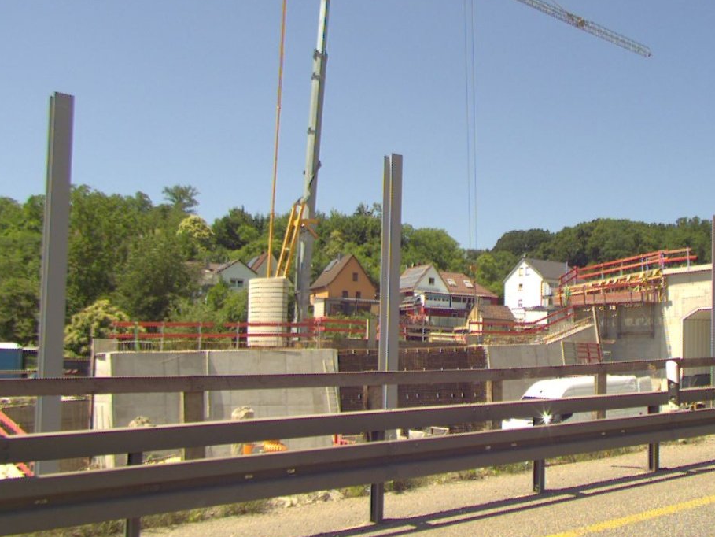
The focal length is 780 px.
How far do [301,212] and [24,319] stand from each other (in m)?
24.2

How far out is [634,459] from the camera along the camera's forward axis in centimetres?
922

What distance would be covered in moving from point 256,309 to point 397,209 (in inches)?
1353

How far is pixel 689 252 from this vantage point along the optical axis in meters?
45.6

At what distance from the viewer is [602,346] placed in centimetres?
4781

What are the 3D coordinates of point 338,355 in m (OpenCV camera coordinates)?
(-0.85, 3.95, 36.63)

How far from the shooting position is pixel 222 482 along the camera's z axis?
2652 cm

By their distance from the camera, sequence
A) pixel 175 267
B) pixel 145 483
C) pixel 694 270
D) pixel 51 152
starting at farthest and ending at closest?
pixel 175 267 > pixel 694 270 > pixel 145 483 > pixel 51 152

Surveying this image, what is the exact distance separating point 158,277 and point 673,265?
139 feet

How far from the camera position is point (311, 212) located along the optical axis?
4907 cm

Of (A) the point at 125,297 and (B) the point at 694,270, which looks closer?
(B) the point at 694,270

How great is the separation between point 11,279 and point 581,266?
41850 mm

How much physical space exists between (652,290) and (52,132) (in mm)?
43668

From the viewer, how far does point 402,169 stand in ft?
41.2

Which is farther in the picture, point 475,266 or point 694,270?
point 475,266

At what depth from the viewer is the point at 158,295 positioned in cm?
6855

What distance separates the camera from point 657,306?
4748 centimetres

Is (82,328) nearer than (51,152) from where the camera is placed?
No

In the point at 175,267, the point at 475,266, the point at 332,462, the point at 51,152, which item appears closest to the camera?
the point at 51,152

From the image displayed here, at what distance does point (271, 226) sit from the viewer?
156 feet

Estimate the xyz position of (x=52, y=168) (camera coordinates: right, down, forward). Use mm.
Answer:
(-3527, -1102, 9551)

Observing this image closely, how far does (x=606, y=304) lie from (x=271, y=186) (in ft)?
74.3

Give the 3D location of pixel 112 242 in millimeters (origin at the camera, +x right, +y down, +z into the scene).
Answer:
(-24560, -2448, 82022)
